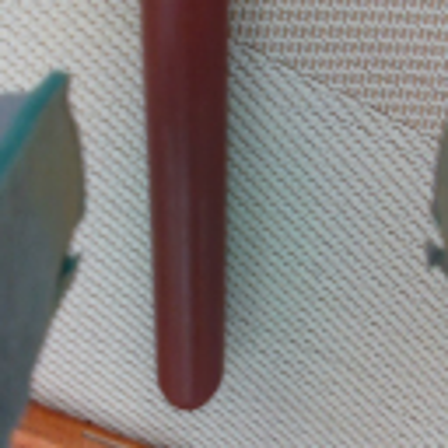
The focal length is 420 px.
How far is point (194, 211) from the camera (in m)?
0.109
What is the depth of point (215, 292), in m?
0.120
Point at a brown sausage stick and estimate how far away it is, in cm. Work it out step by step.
Position in the image: (187, 201)
Endpoints: (152, 204), (222, 204)
Size in pixels = 222 - 152 = 70 px
Actual size ≈ 1.8 cm
Distance = focal length · actual size / size in pixels = 420 · 1.8 / 70 = 10.8 cm
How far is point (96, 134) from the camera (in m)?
0.125
